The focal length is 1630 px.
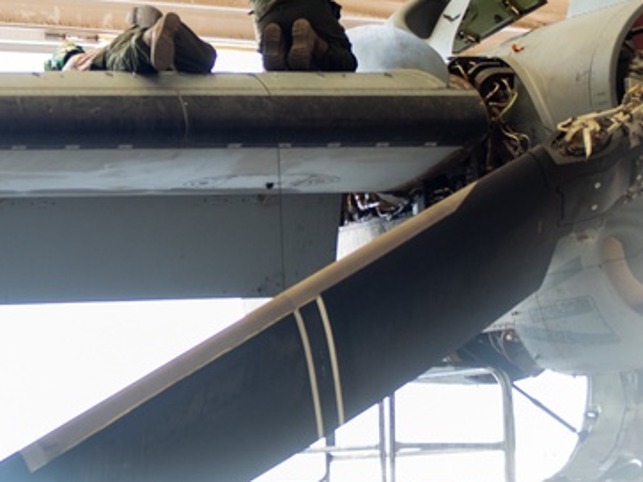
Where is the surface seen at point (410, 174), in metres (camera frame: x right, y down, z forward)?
(0.36, -0.27, 6.76)

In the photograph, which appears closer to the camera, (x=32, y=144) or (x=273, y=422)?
(x=273, y=422)

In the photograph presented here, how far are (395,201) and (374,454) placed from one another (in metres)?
2.67

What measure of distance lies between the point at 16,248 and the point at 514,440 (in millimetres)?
4146

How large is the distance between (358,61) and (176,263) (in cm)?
124

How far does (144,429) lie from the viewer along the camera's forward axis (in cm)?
460

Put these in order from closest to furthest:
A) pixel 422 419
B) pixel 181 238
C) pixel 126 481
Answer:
pixel 126 481
pixel 181 238
pixel 422 419

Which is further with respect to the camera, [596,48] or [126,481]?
[596,48]

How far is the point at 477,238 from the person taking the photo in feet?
18.4

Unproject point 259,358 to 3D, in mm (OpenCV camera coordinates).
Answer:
(-187, 354, 4898)

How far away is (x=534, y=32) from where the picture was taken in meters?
7.01

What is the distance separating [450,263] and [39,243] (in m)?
2.08

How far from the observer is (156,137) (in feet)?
19.6

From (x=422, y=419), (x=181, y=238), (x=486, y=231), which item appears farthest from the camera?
(x=422, y=419)

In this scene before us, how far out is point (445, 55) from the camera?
7.18 meters

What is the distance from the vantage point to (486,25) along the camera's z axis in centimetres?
735

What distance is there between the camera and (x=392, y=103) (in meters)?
6.43

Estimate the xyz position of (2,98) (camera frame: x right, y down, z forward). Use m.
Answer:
(-1.14, -0.51, 5.80)

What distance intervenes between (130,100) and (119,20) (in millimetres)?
15875

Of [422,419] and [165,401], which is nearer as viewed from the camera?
[165,401]

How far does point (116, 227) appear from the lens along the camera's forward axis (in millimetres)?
6951

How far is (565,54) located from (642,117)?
583mm

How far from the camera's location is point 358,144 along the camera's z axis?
6.37m
